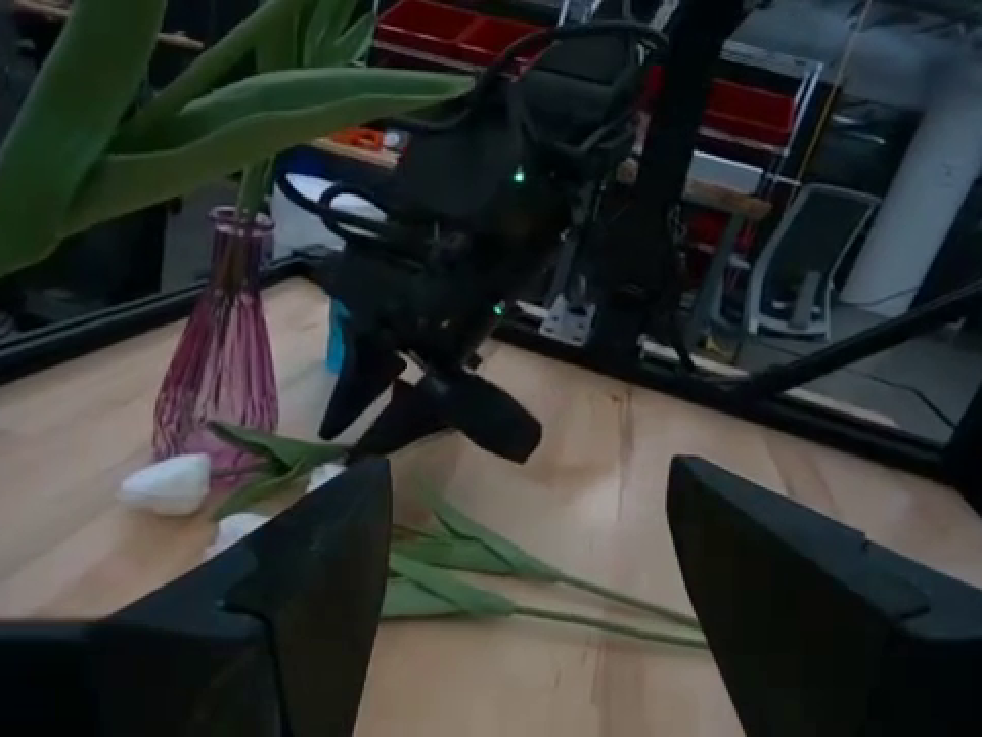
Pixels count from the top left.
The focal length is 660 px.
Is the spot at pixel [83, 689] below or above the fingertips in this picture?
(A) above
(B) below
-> B
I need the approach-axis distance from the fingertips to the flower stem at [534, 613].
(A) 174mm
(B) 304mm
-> A
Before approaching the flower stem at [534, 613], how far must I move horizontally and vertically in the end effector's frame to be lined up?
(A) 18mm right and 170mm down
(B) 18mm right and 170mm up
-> A
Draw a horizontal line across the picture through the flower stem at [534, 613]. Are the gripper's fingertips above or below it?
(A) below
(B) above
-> B
